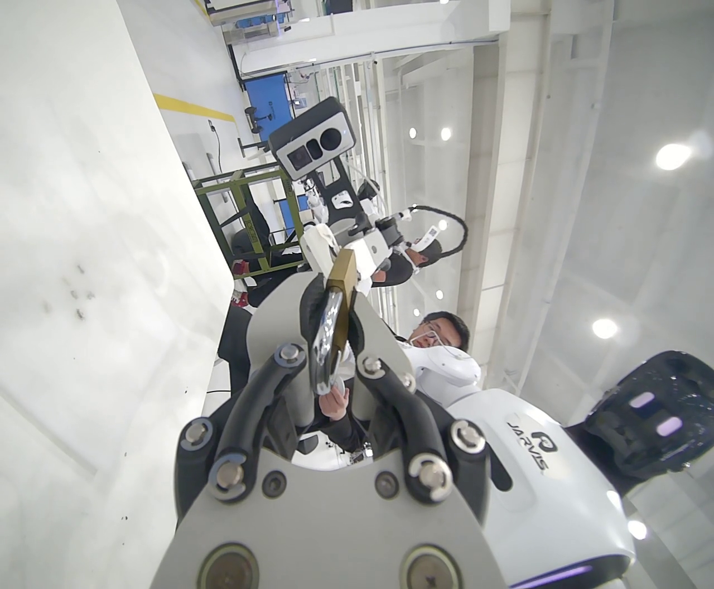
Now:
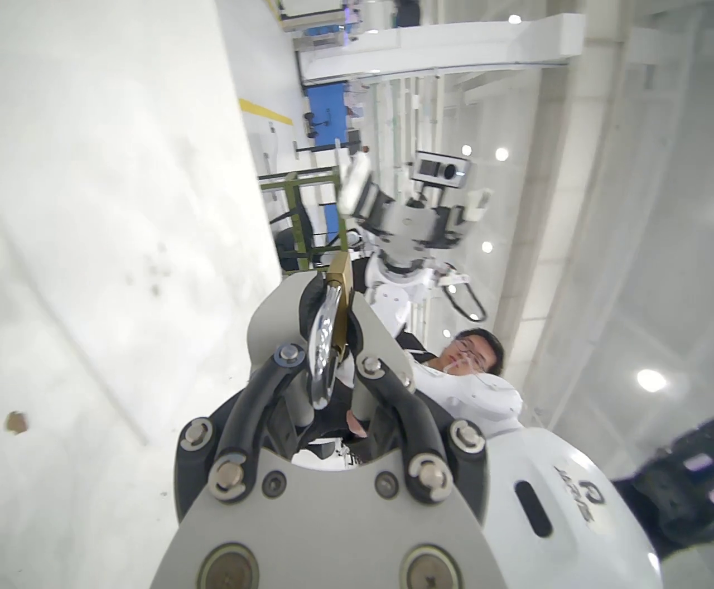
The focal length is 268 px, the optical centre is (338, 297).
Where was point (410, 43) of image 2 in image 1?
[344, 30]
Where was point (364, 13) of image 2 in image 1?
[294, 2]
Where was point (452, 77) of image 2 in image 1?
[390, 61]
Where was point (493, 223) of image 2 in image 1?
[446, 202]
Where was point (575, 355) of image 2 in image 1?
[533, 316]
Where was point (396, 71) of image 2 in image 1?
[334, 58]
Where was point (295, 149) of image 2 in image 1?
[241, 146]
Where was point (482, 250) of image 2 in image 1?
[438, 228]
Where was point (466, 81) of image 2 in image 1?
[404, 64]
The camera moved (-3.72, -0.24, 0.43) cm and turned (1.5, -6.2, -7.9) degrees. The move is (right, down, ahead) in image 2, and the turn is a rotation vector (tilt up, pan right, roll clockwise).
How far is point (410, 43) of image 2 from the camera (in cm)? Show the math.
Same point in image 1: (344, 30)
Lens distortion: too large to triangulate
Estimated depth ≈ 362.2 cm
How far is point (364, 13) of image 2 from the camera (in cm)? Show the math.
Same point in image 1: (294, 2)
Lens distortion: too large to triangulate
Estimated depth ≈ 387.2 cm
